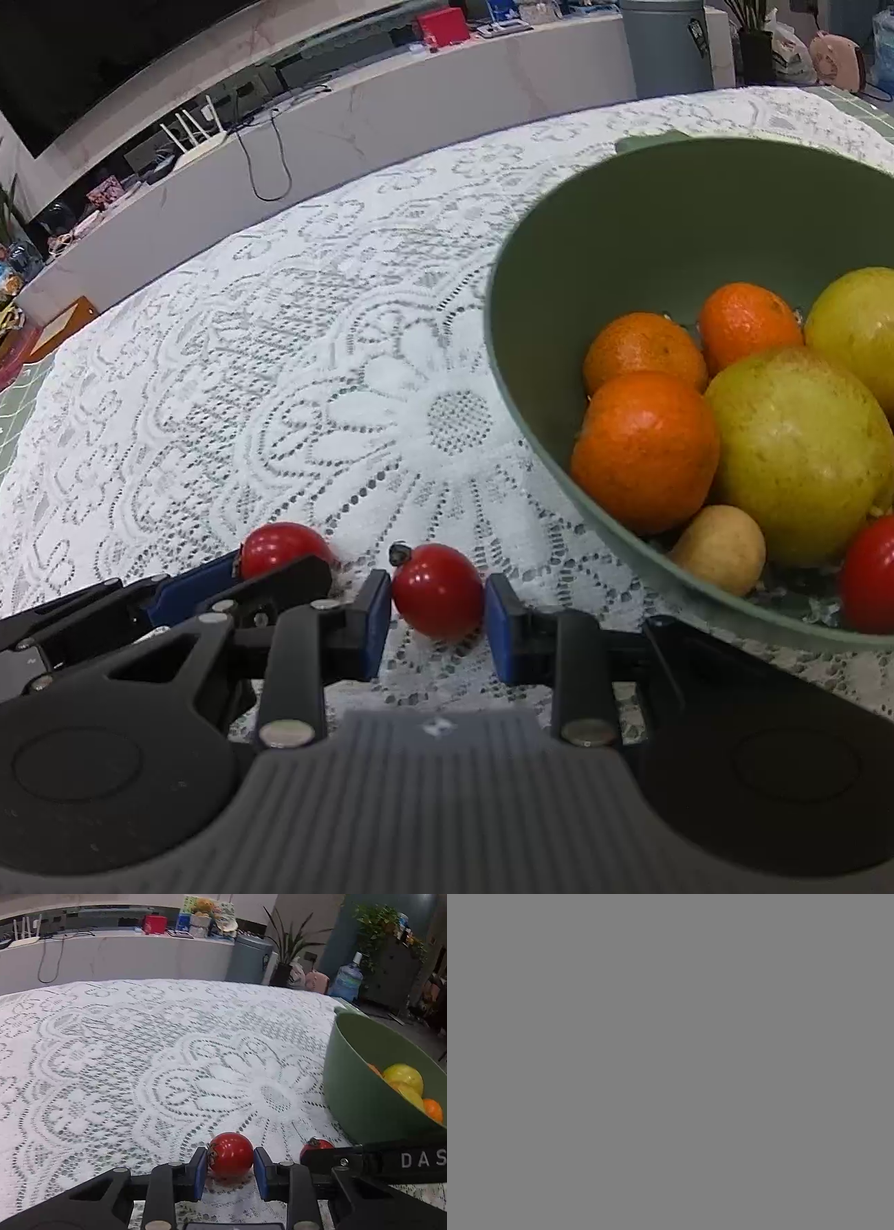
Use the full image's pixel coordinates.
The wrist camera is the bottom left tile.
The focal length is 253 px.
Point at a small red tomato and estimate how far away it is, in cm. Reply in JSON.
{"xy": [231, 1154], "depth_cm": 14.3}
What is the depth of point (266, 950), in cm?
141.9
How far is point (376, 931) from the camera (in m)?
1.964
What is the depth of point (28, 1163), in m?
0.128
